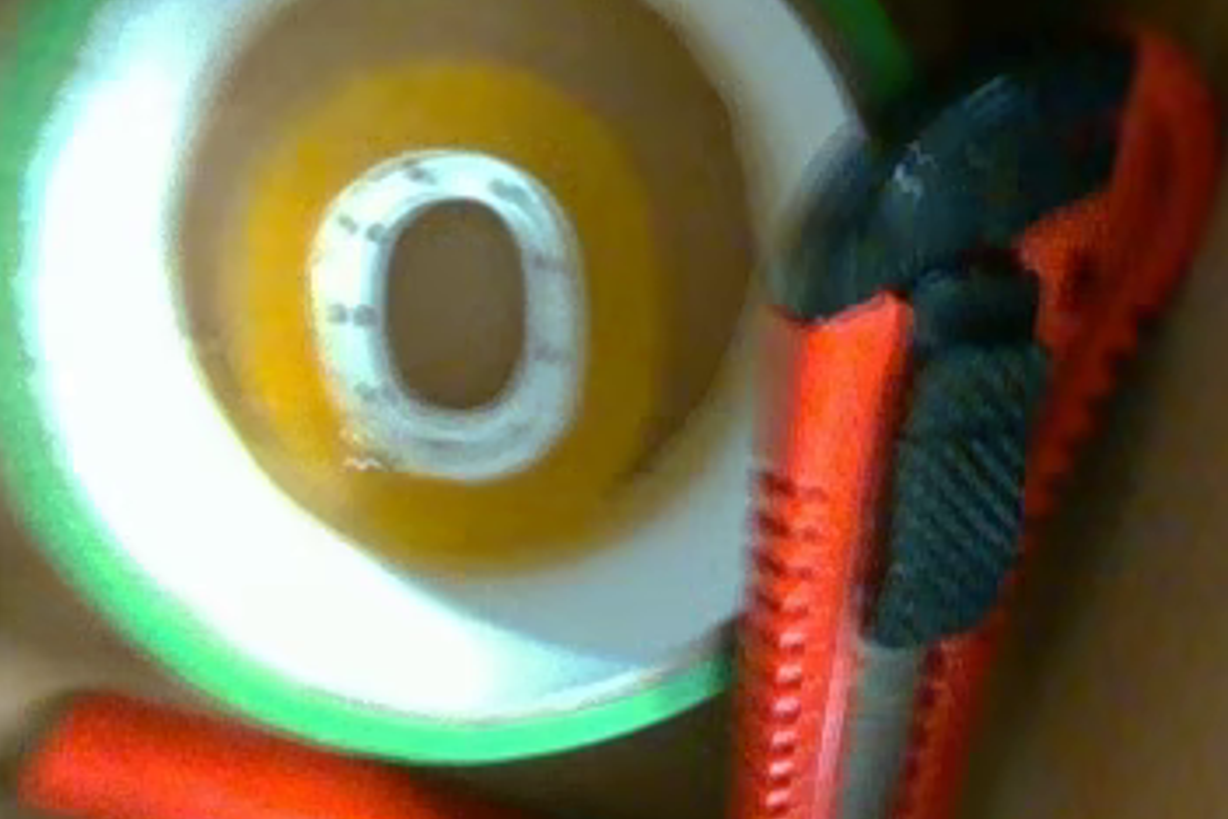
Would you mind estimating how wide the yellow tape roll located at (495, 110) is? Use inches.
Around 2.0 inches.
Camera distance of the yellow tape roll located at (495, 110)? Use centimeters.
Around 12.9 centimeters.
